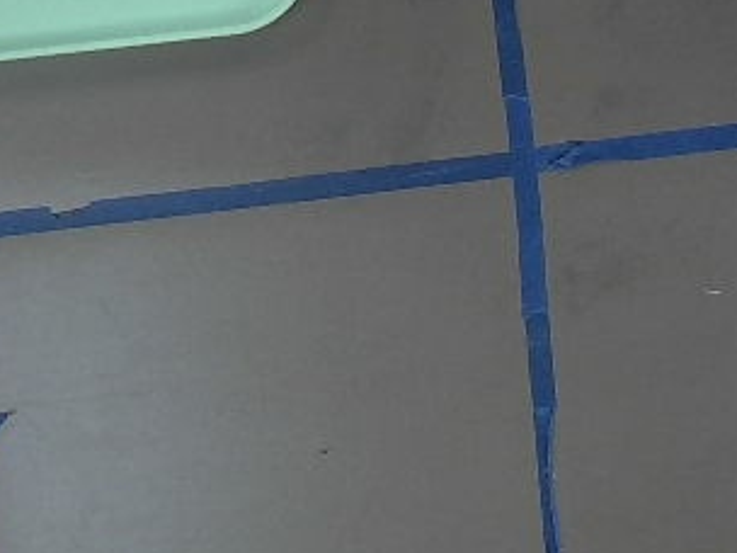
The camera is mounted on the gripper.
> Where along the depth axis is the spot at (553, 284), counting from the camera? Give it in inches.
It's roughly 18.1 inches from the lens.
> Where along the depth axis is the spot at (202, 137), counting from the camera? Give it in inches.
It's roughly 17.6 inches from the lens.
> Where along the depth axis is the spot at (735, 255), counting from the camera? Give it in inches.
It's roughly 18.1 inches from the lens.
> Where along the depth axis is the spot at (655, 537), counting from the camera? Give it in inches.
It's roughly 18.9 inches from the lens.
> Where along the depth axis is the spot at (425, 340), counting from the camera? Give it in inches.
It's roughly 18.3 inches from the lens.
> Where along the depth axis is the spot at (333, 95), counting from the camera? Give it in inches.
It's roughly 17.5 inches from the lens.
